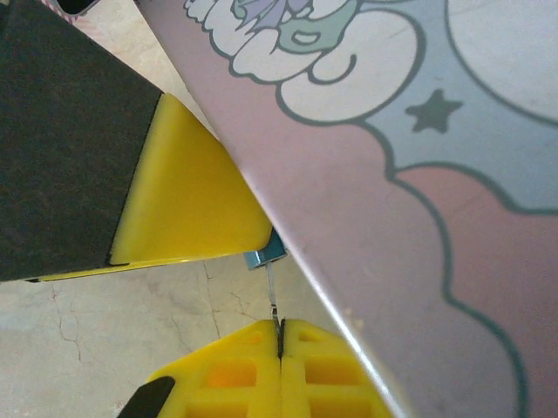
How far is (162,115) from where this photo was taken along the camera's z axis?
67 mm

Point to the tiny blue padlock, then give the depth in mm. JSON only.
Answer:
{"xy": [264, 257], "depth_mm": 92}

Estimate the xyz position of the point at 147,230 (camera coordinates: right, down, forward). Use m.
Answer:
(-0.024, 0.004, 0.065)

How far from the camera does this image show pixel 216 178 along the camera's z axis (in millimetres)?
75

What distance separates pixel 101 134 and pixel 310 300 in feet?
0.27

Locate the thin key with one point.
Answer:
(272, 296)

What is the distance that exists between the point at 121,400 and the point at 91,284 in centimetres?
6.7

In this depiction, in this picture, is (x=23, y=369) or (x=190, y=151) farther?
(x=23, y=369)

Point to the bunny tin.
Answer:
(418, 173)

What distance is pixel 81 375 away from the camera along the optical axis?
152mm

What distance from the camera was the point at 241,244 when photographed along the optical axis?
0.271 ft

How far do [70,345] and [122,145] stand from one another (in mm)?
146

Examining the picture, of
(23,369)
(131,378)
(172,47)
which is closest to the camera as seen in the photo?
(172,47)

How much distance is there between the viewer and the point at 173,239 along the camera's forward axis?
0.225 ft

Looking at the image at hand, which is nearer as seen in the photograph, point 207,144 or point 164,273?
point 207,144

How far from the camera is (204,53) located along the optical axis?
0.07 m

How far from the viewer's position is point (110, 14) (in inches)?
16.21

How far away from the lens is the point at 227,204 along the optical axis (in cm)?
7.8

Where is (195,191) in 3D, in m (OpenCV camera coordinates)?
(-0.016, -0.004, 0.071)
